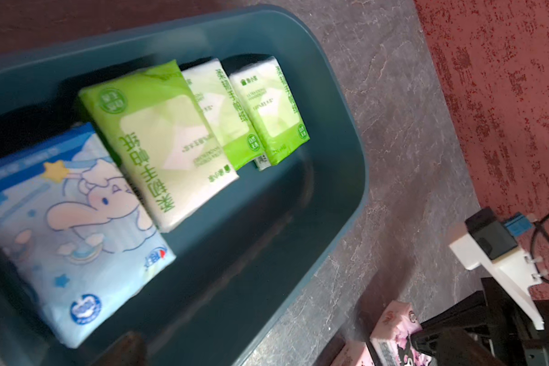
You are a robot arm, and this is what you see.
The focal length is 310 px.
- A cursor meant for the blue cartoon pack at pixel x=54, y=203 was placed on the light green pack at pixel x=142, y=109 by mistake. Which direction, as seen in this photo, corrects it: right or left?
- Left.
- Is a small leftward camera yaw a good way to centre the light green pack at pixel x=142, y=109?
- Yes.
